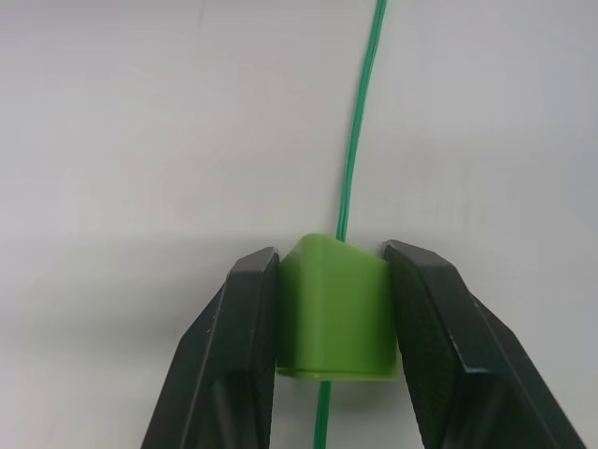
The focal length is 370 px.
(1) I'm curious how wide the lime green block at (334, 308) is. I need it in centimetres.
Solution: 2.6
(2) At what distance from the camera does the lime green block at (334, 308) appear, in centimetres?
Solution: 8.0
